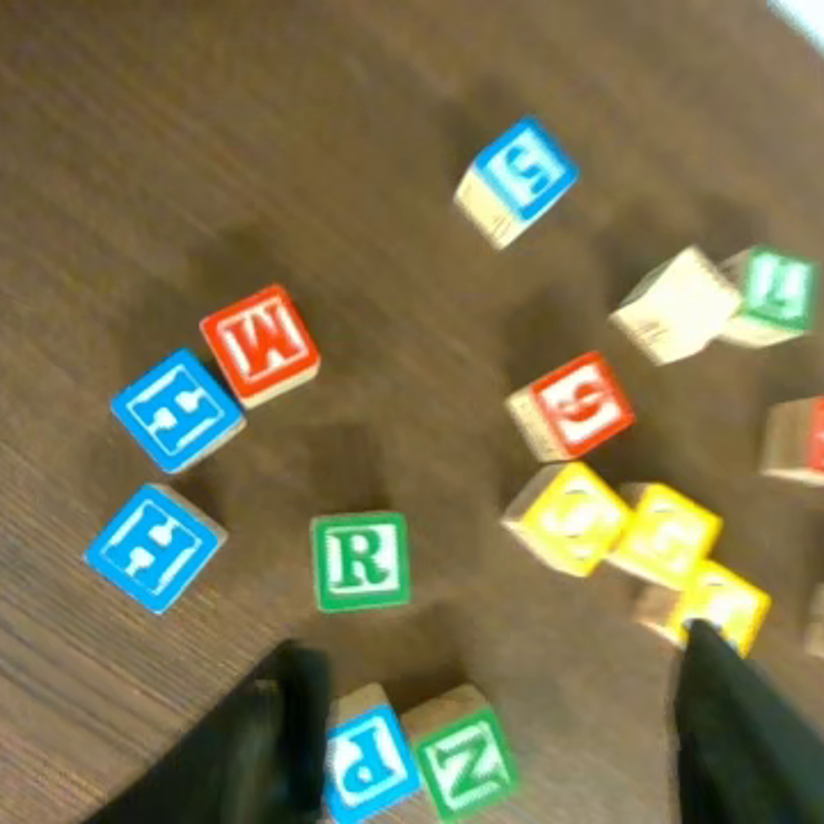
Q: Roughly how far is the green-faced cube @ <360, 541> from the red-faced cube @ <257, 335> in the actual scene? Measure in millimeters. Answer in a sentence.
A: A straight line from the green-faced cube @ <360, 541> to the red-faced cube @ <257, 335> would be 77 mm long.
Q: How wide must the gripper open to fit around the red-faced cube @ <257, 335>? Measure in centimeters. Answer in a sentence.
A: A grasp on the red-faced cube @ <257, 335> requires a jaw opening of about 3.1 cm.
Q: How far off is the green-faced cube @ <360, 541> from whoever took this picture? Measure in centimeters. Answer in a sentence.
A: The distance from the camera to the green-faced cube @ <360, 541> is 24.8 cm.
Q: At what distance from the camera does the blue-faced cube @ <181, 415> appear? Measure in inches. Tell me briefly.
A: The blue-faced cube @ <181, 415> sits 9.4 in from the camera.
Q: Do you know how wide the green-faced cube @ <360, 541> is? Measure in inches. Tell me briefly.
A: Width-wise, the green-faced cube @ <360, 541> comes in at 1.2 in.
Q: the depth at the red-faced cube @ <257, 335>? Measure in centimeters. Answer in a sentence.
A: Looking through the camera, the red-faced cube @ <257, 335> is about 24.7 cm away.
